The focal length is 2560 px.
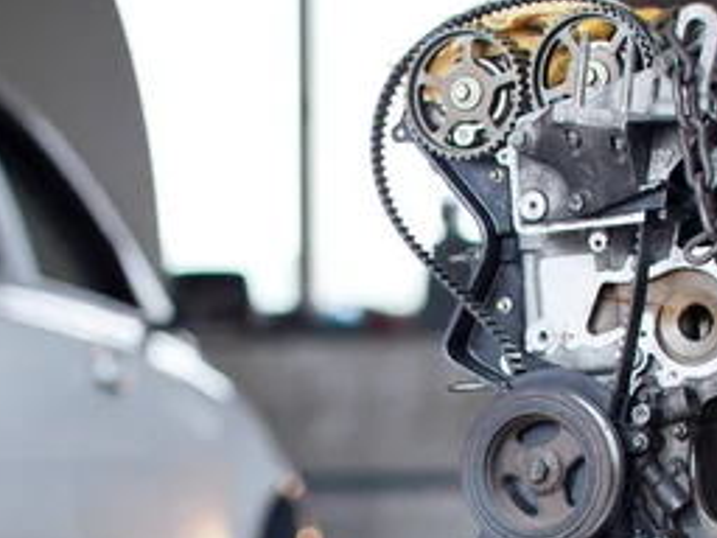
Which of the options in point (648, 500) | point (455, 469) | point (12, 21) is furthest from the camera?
point (455, 469)

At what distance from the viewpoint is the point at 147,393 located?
530cm

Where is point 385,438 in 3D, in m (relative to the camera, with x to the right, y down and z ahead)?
(0.10, 0.61, 9.26)

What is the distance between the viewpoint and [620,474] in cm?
244

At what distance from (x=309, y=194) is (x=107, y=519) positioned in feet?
15.1

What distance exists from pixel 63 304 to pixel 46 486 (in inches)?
18.5

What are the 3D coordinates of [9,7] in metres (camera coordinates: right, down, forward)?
(-0.83, -0.62, 6.09)

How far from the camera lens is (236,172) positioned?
31.5 ft

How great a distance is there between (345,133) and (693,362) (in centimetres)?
698

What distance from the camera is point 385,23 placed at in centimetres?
945

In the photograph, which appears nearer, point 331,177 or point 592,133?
point 592,133

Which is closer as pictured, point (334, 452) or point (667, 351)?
point (667, 351)

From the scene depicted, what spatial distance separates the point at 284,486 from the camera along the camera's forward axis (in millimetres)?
5987

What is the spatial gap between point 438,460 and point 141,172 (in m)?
3.53

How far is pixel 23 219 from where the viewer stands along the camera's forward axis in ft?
16.9

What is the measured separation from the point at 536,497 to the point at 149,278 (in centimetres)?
320

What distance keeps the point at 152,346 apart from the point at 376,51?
4.15 metres

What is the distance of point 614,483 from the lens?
2.44m

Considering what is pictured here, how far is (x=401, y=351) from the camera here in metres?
9.27

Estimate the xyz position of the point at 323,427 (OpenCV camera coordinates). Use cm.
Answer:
(-13, 58, 932)

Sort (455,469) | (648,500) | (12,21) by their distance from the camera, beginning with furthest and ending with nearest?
(455,469) → (12,21) → (648,500)

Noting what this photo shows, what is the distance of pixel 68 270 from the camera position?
17.6ft

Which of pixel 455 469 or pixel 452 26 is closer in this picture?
pixel 452 26
